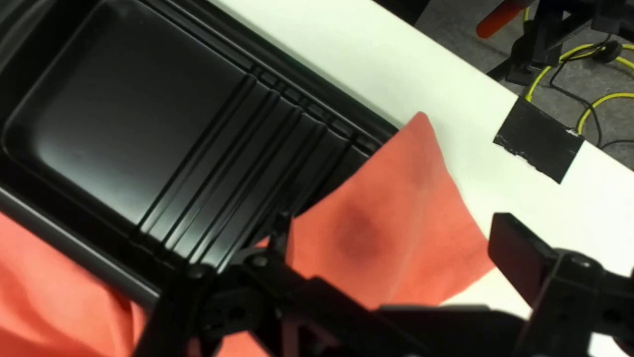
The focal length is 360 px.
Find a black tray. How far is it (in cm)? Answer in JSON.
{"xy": [179, 135], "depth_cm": 22.1}
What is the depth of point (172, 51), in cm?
22.3
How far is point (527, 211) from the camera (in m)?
0.227
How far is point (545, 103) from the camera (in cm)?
105.4
